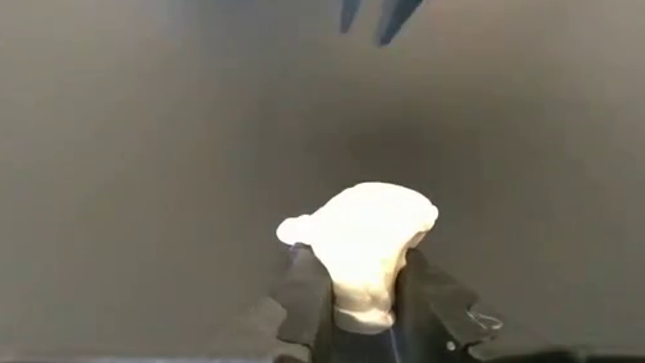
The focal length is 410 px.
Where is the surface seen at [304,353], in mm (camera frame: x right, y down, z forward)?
(-2, 24, 56)

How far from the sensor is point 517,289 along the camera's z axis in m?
0.132

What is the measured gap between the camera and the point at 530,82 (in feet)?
0.619

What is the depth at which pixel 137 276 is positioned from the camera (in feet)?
0.419

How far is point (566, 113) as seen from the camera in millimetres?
179

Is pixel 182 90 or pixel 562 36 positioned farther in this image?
pixel 562 36

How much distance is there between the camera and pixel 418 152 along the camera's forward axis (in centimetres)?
16.2

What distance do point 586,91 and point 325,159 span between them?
0.417ft

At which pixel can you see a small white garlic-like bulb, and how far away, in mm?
(360,230), 103 mm

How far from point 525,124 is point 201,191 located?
13.4 centimetres

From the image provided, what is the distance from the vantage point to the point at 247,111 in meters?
0.169

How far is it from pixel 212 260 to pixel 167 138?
0.180 ft

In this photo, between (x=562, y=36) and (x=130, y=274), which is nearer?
(x=130, y=274)

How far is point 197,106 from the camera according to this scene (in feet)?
0.554

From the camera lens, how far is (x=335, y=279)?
0.313 feet

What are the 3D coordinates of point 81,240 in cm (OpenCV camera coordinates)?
(-7.9, 1.9, 13.3)

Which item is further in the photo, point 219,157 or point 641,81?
point 641,81

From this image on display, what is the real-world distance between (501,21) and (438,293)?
187 millimetres
